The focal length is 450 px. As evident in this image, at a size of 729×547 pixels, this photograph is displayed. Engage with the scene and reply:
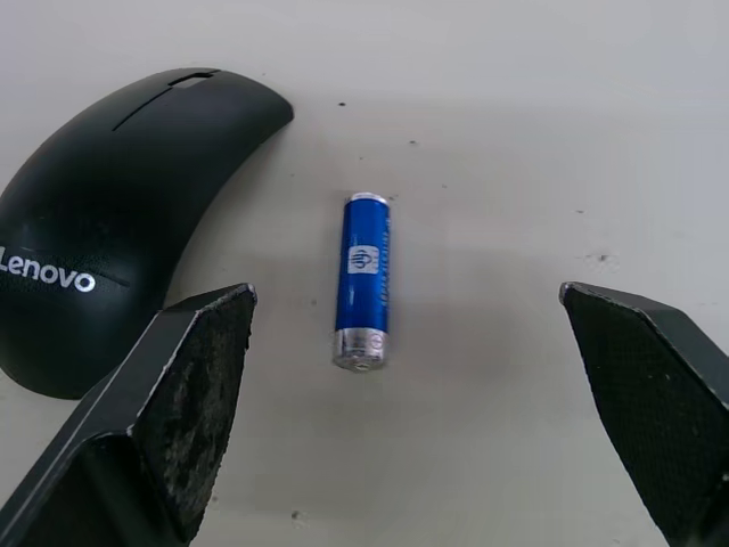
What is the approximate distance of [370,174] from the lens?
0.466 feet

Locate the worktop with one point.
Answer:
(490, 136)

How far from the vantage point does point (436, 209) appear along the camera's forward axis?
5.34 inches

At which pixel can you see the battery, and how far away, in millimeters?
(365, 280), 121 millimeters

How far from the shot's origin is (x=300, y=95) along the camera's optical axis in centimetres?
15.8

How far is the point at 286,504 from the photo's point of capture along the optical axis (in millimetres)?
87

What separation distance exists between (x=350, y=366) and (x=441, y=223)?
0.05 metres

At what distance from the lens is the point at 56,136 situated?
0.13 meters

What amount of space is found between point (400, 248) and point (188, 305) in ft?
0.22

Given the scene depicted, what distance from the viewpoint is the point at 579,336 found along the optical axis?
9.1 cm

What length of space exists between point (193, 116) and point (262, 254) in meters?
0.04

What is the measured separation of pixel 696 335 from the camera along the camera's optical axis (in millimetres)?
67

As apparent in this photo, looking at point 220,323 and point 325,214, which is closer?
point 220,323

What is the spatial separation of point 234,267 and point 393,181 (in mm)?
55

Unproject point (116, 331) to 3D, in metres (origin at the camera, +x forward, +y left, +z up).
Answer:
(0.107, 0.059, -0.015)

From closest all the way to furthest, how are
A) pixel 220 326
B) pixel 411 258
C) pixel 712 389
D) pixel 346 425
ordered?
pixel 712 389, pixel 220 326, pixel 346 425, pixel 411 258

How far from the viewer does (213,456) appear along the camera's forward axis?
73 millimetres

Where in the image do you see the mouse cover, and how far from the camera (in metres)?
(108, 217), 0.111 metres

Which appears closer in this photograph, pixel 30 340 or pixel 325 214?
pixel 30 340

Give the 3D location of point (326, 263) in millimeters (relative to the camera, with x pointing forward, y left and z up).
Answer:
(128, 10, 2)
